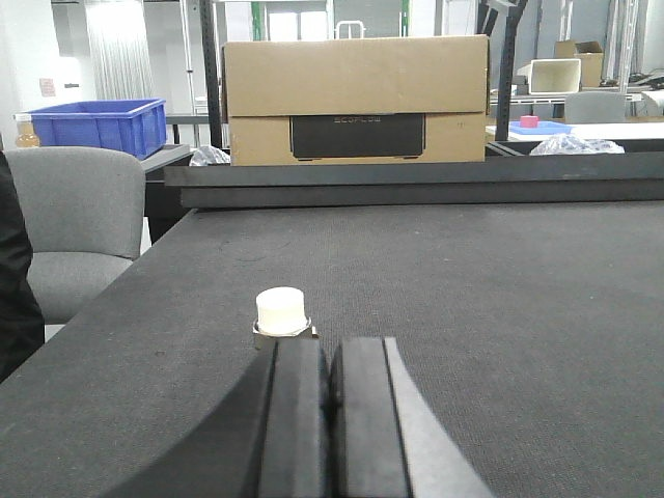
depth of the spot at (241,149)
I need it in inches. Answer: 35.3
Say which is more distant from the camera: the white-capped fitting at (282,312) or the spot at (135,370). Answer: spot at (135,370)
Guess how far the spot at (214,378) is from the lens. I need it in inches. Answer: 16.4
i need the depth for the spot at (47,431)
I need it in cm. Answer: 36.1
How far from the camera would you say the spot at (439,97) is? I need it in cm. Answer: 87.0
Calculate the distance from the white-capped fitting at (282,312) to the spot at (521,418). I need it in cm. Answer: 18.3
